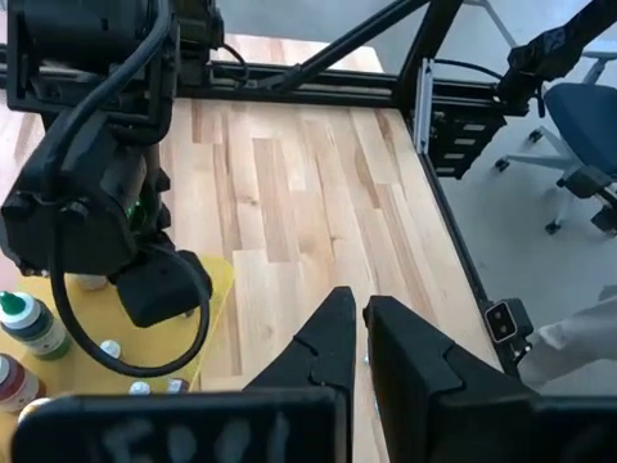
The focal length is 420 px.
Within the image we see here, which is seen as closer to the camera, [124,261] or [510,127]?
[124,261]

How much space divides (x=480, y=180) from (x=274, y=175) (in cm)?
160.8

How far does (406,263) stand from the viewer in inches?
22.41

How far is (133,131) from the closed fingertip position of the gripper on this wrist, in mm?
191

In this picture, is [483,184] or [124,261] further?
[483,184]

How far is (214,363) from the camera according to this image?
1.475 ft

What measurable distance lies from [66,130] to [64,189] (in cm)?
2.8

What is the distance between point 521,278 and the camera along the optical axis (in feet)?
5.529

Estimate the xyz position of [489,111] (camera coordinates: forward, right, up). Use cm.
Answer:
(78.9, 35.0, 23.2)

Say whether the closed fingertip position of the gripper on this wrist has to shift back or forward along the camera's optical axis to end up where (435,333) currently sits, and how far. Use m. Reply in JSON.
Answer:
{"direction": "back", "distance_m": 0.030}

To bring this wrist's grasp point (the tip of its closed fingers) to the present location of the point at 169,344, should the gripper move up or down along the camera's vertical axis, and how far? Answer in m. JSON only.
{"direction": "down", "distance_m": 0.101}

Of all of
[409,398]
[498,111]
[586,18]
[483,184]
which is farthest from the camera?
[483,184]

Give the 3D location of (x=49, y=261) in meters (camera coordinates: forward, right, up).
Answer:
(0.226, -0.137, -0.016)

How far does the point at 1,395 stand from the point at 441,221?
548mm

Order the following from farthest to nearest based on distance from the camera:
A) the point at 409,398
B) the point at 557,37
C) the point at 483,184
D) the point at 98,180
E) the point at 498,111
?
the point at 483,184 > the point at 498,111 > the point at 557,37 > the point at 98,180 > the point at 409,398

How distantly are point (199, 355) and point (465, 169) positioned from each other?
0.717m

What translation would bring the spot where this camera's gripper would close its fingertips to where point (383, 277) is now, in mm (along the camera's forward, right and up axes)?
(442, 85, -41)

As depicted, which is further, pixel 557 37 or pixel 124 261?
pixel 557 37

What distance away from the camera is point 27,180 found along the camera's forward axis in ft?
0.663

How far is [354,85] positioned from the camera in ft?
2.452

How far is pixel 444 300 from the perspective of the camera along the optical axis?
1.796 feet

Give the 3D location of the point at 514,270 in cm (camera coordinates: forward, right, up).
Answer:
(169.8, 86.5, -16.5)

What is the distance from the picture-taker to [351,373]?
0.065 metres

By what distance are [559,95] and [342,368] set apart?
2051mm

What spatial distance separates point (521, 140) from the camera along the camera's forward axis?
2.182 m

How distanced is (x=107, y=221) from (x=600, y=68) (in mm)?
2232

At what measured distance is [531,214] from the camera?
74.73 inches
